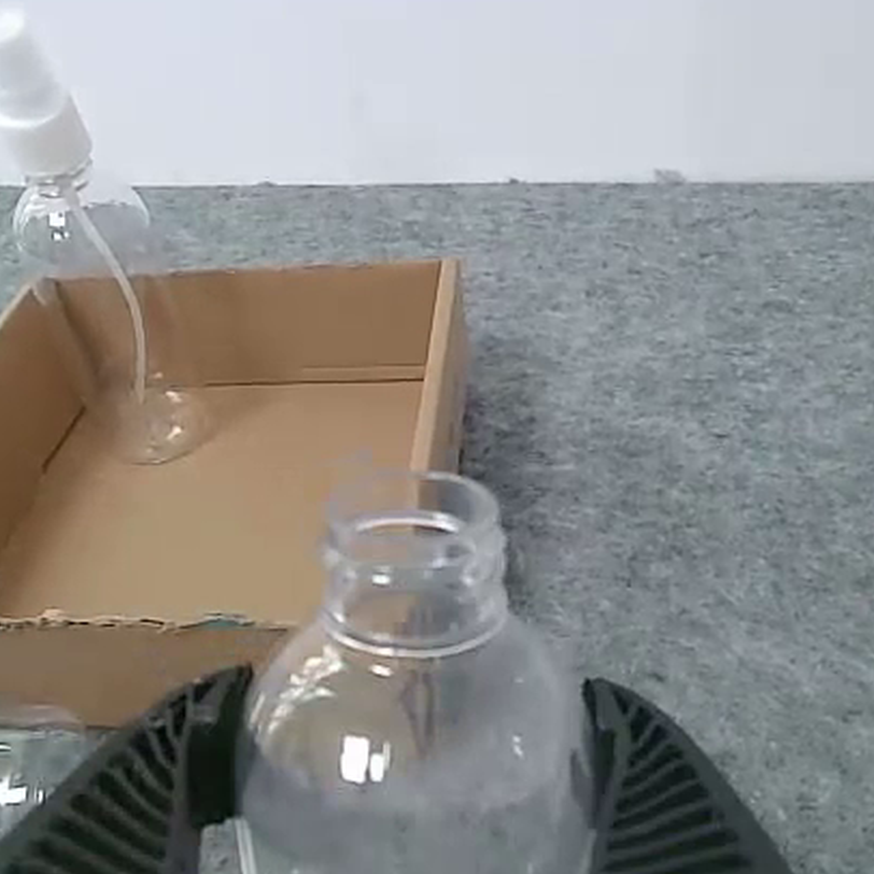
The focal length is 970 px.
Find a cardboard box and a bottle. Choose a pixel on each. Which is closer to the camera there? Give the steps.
Cardboard box: at (11, 567), depth ≈ 31.4 cm
Bottle: at (418, 754), depth ≈ 10.9 cm
Comparison: 10.9 < 31.4
Closer to the camera: bottle
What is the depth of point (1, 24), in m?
0.245
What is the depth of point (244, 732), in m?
0.119
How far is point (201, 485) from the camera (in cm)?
33.1
